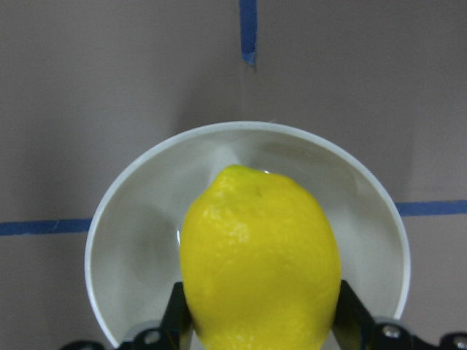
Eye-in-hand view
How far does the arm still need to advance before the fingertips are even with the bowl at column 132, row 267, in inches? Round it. 1 inch from the fingertips.
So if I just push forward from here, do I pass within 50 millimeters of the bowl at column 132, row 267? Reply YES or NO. NO
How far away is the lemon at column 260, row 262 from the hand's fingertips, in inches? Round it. 2 inches, roughly.
